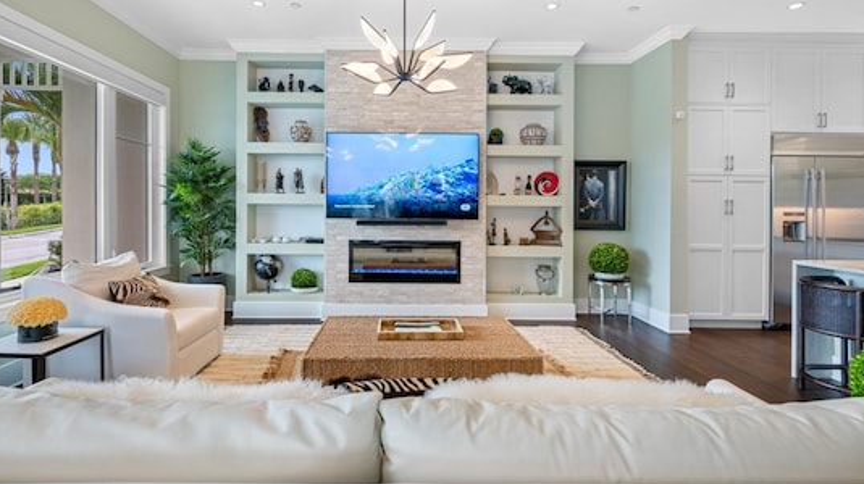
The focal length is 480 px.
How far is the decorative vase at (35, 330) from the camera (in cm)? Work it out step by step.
Edges: (16, 335), (58, 330)
Real size ≈ 21.7 cm
Size in the image = √((58 - 16)² + (335 - 330)²) = 42 px
Depth = focal length × real size / size in the image = 480 × 21.7 / 42 = 248.0 cm
